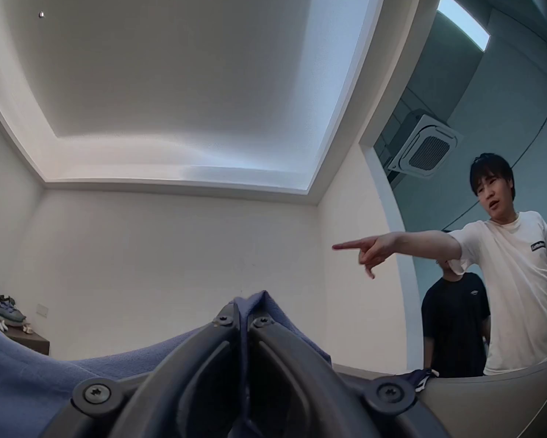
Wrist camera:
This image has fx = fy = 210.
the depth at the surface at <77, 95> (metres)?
I'd estimate 0.928 metres.

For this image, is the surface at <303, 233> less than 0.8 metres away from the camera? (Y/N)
N

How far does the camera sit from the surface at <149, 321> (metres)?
The camera is 1.188 metres from the surface at <149, 321>.

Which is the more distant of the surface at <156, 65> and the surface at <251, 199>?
Farther: the surface at <251, 199>

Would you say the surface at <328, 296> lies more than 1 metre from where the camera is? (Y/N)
Y

